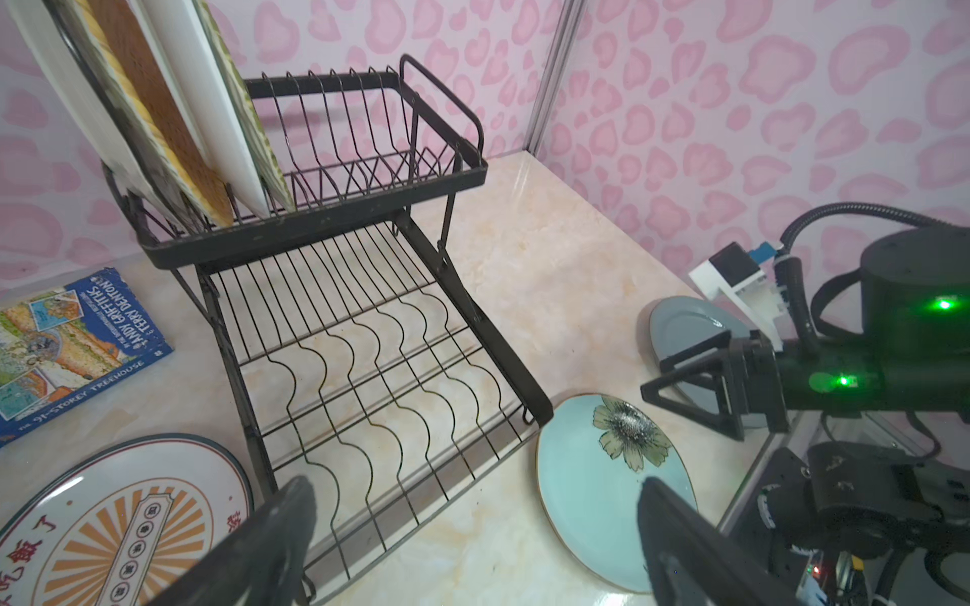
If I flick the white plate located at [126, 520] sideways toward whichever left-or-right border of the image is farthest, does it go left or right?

right

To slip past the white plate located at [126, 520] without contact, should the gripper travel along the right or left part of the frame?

right

